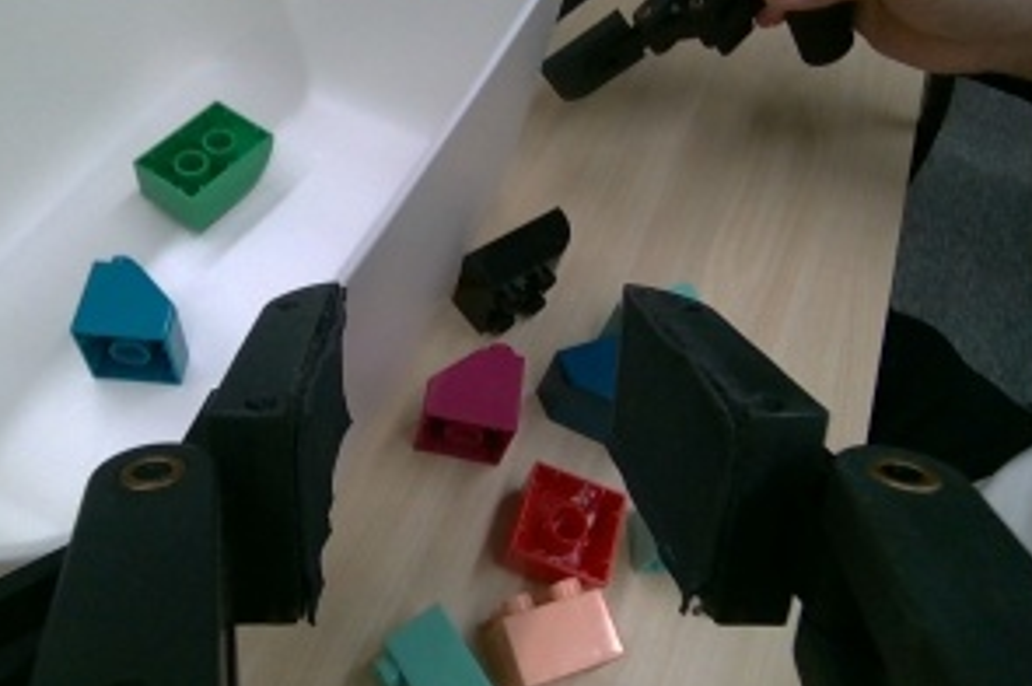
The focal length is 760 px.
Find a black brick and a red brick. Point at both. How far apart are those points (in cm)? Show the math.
Black brick: at (512, 264), depth ≈ 28.4 cm
Red brick: at (561, 523), depth ≈ 25.1 cm
Gap across the image ≈ 8.8 cm
Depth gap = 28.4 - 25.1 = 3.3 cm
Straight-line distance = sqrt(gap across the image^2 + depth gap^2) = sqrt(8.8^2 + 3.3^2) = 9.4 cm
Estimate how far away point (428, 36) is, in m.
0.312
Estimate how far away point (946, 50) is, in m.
0.309
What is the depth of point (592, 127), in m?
0.375
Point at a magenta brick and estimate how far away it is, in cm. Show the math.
Pixel: (474, 407)
Opposite edges: (428, 390), (521, 409)
Span in the image = sqrt((521 - 428)^2 + (409 - 390)^2) = 95 px
Real span ≈ 3.1 cm
Distance = focal length * real span / span in the image = 760 * 3.1 / 95 = 24.8 cm
